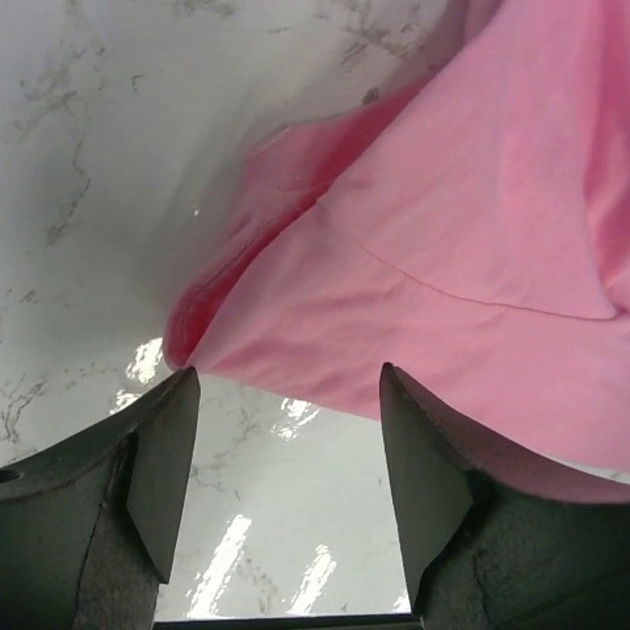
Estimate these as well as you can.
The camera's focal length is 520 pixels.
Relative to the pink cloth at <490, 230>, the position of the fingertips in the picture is lower.
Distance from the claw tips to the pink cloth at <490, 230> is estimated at 9.9 cm.
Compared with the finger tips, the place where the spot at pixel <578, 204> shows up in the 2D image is higher.
